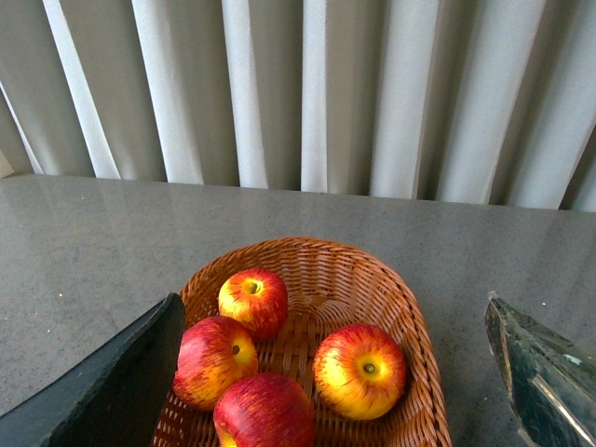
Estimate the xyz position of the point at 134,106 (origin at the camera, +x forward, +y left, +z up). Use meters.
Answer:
(0.680, 0.299, 0.224)

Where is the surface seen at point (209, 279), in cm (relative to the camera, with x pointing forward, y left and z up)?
(39.6, 9.3, -5.5)

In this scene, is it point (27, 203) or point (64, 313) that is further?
point (27, 203)

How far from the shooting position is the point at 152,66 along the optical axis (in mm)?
599

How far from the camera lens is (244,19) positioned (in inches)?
21.22

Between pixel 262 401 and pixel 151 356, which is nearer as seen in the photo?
pixel 151 356

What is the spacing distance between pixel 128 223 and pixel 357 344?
0.47 meters

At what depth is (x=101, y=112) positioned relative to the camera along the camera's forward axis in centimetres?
65.5

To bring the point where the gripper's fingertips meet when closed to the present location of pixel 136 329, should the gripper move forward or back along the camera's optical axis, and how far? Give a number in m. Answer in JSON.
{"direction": "back", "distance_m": 0.021}

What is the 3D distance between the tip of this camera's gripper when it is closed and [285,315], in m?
0.27

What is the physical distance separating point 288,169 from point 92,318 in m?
0.42

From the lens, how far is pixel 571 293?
46.2 cm

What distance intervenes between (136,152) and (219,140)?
168 millimetres

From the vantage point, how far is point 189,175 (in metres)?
0.73

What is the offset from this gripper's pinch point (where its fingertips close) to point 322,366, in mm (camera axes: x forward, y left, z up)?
(191, -11, -88)

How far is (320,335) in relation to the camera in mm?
383

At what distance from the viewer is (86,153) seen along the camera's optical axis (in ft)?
2.54

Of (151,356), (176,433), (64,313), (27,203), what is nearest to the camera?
(151,356)

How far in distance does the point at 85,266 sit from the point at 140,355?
51.9cm

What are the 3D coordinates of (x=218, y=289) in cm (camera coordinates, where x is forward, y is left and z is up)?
(39.9, 8.4, -6.5)

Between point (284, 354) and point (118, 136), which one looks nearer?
point (284, 354)

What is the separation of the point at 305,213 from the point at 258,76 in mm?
234

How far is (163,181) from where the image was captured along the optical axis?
2.560 ft

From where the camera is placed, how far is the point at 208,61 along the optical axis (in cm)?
62.7

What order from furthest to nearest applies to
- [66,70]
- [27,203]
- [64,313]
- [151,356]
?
[27,203] > [66,70] > [64,313] > [151,356]

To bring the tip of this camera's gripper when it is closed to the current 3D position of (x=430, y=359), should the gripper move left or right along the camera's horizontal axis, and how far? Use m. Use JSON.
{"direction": "right", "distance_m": 0.096}

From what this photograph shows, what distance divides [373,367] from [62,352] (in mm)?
327
